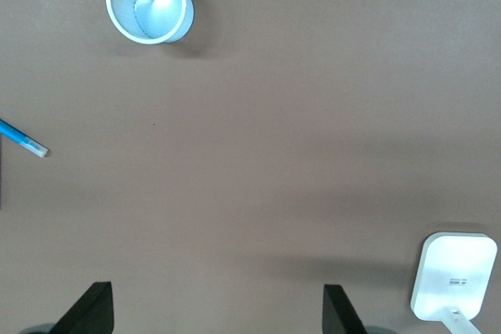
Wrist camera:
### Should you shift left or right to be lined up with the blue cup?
Left

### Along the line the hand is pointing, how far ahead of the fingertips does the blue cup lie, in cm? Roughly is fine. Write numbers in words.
Thirty-four centimetres

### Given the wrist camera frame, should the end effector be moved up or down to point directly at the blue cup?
Up

